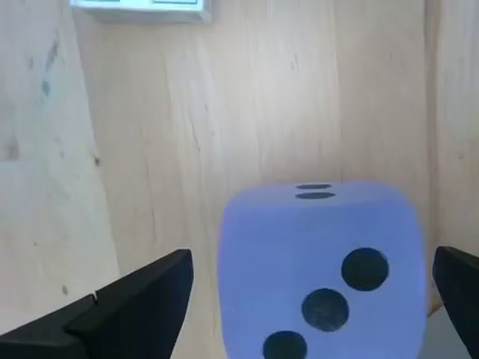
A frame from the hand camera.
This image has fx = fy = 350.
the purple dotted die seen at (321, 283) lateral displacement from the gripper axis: Right: 0.2 inches
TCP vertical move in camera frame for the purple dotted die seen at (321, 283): Down
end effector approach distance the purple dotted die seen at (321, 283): 0.4 inches
